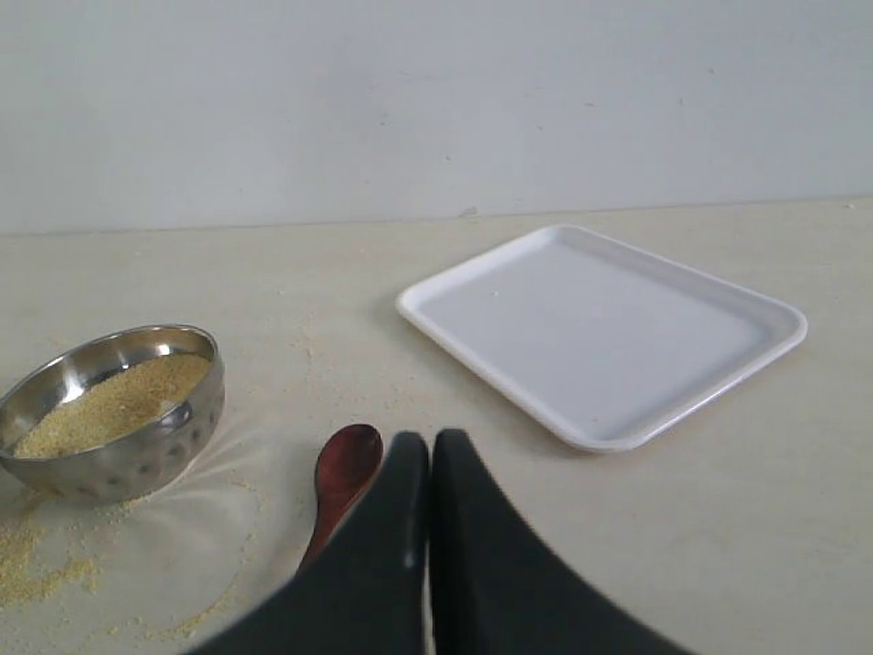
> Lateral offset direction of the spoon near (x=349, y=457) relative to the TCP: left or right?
Left
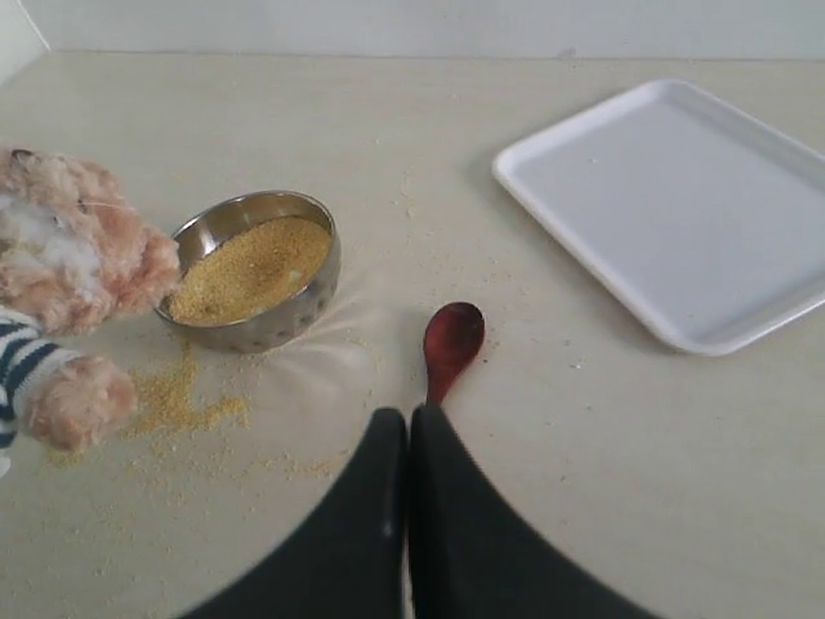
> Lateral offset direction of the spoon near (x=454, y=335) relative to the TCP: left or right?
Right
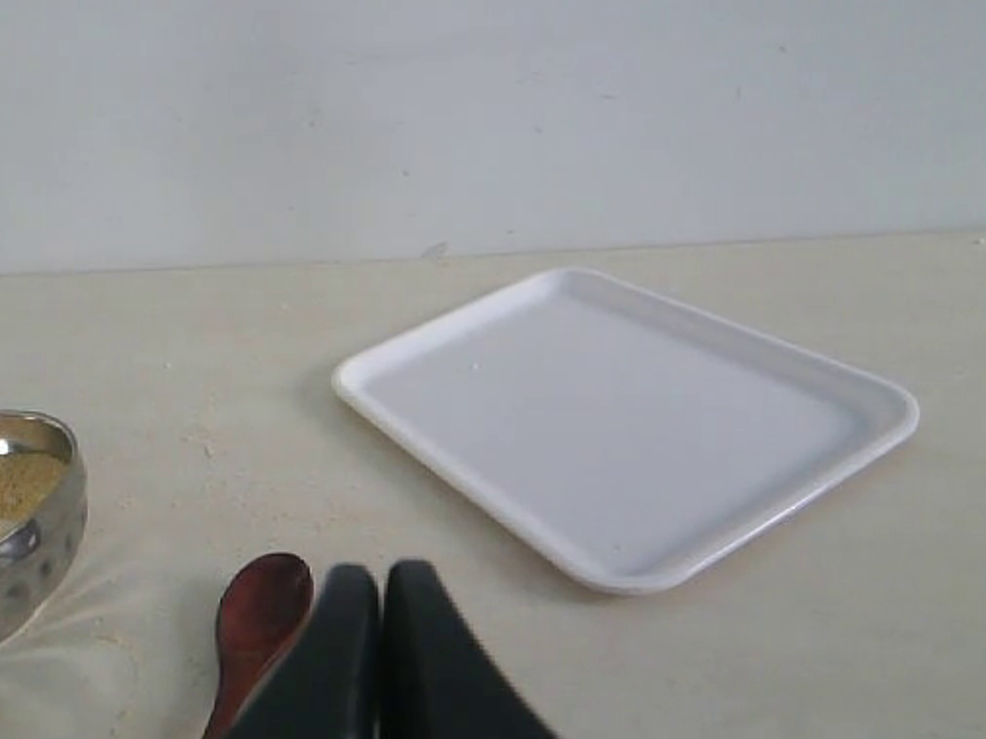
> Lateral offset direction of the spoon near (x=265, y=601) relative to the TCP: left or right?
Left
